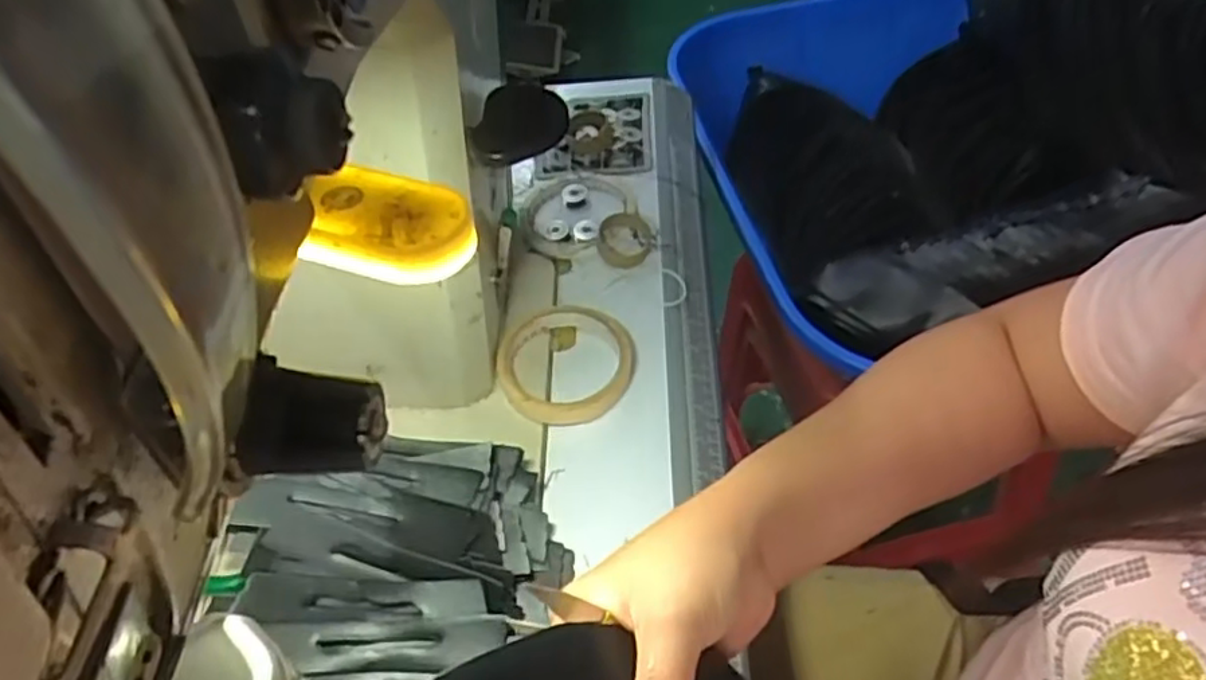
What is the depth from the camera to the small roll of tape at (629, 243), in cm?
58.9
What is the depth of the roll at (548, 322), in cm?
52.1
